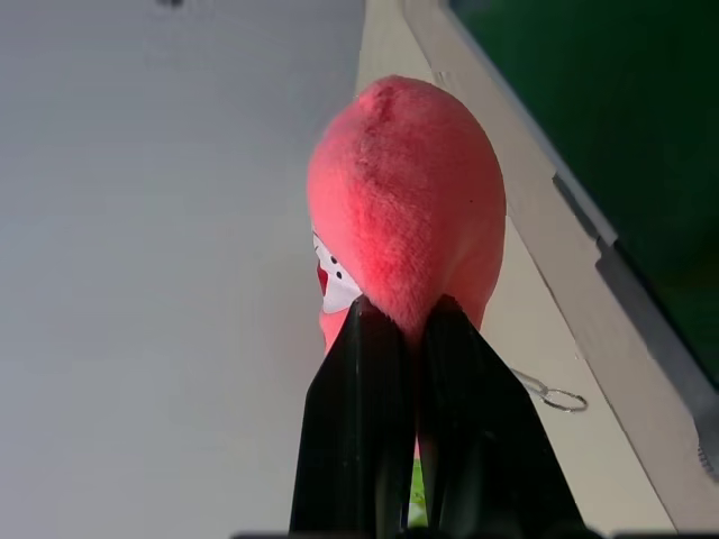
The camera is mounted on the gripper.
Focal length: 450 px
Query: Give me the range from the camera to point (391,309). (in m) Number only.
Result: 0.073
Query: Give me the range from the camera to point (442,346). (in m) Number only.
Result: 0.068
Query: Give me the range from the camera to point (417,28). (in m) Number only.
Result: 0.474
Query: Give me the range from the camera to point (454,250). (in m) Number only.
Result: 0.080
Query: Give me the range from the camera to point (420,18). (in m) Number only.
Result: 0.461
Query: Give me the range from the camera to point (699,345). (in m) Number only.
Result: 0.148
